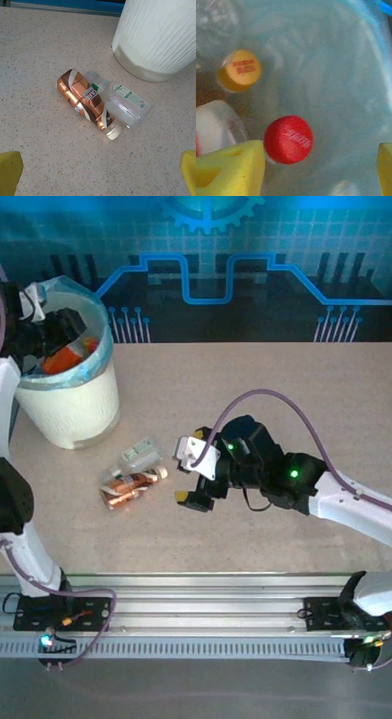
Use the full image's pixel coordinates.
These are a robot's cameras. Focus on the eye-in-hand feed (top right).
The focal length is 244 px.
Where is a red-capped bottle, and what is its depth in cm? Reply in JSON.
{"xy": [288, 139], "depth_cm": 15.3}
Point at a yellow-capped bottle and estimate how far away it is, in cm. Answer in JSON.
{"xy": [240, 70], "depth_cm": 18.4}
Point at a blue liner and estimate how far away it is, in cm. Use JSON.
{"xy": [329, 28], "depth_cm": 15.0}
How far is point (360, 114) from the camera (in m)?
0.146
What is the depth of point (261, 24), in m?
0.170
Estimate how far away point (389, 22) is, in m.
0.495
